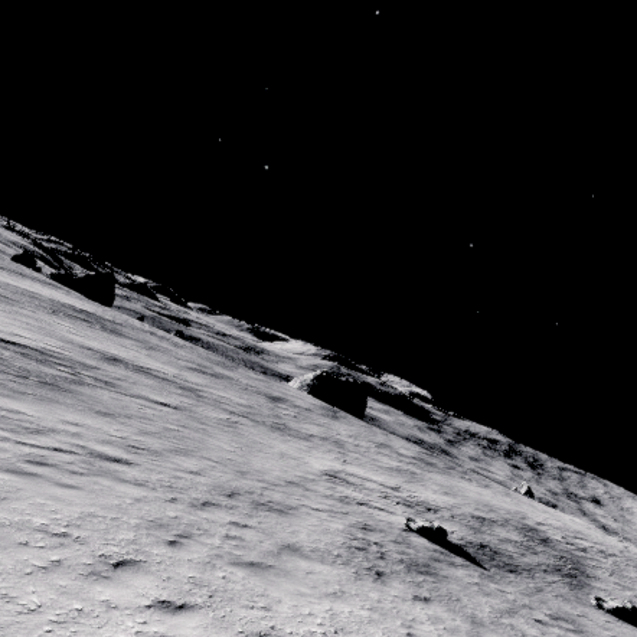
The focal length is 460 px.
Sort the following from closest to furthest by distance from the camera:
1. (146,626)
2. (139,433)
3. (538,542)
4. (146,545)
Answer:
(146,626) → (146,545) → (139,433) → (538,542)

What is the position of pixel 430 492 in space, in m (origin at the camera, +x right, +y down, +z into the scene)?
(6.89, 10.77, 26.90)

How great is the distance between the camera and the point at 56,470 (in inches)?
346

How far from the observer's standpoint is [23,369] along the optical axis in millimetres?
16584

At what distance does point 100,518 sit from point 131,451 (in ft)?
15.9

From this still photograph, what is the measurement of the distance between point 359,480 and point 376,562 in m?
11.3

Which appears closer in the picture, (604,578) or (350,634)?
(350,634)

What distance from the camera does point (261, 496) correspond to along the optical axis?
12.5 meters

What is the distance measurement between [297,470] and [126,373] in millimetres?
11778

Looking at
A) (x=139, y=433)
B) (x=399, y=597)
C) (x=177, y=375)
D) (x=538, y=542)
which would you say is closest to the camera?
(x=399, y=597)

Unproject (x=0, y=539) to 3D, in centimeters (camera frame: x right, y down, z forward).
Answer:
(-381, 272, 566)

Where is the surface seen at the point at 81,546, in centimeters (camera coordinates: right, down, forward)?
(-314, 310, 619)

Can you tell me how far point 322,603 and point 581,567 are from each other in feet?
69.2

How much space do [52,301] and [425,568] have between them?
47.3m

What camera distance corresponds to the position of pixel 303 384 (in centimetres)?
7477

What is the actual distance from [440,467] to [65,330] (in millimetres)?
33438

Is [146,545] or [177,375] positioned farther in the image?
[177,375]

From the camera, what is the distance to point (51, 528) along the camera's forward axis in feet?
21.1

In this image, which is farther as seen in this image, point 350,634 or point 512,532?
point 512,532

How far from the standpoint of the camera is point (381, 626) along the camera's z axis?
6950 mm

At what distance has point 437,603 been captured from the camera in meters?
9.16

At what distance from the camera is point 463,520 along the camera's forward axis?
21.7 m

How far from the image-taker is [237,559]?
7.64 meters
